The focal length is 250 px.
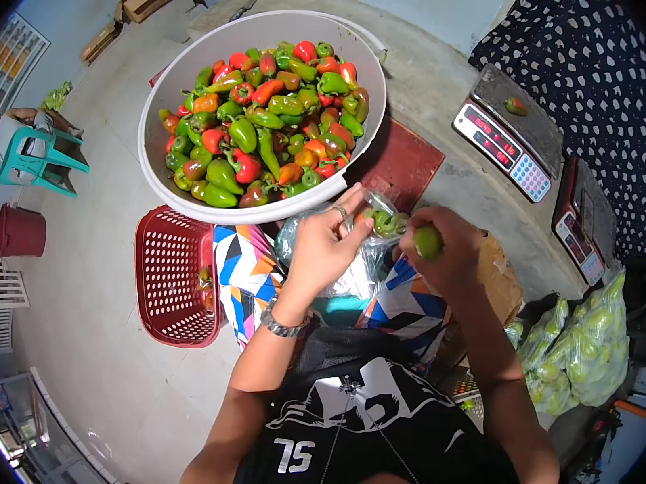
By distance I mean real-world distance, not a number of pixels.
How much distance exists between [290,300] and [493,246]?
0.775 m

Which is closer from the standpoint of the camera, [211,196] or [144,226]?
[211,196]

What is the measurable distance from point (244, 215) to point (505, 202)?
2.179ft

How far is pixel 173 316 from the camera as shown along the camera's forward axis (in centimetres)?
74.7

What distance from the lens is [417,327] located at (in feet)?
1.452

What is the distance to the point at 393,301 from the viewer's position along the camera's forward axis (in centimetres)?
49.1

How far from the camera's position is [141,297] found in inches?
24.54

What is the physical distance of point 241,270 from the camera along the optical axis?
438 mm

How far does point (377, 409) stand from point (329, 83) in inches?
23.29

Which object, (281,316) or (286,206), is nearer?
(281,316)

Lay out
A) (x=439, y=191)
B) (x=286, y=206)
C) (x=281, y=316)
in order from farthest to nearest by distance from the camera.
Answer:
(x=439, y=191)
(x=286, y=206)
(x=281, y=316)

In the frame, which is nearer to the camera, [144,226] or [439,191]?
[144,226]

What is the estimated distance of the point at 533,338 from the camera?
1.952 ft

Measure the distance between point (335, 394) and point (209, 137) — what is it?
0.481 m

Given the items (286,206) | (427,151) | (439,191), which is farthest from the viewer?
(439,191)

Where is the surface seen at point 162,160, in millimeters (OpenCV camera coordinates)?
(-362, -183, 455)

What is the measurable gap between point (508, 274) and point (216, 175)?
97.6cm

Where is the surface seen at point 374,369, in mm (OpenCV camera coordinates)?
(74, 183, 322)

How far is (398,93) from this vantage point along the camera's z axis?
1.863 ft

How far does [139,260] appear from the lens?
634 millimetres

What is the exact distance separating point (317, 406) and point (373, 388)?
3.51 inches

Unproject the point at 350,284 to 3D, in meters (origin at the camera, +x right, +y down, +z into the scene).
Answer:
(0.061, 0.094, 0.552)

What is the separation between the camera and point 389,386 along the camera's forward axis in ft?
0.920
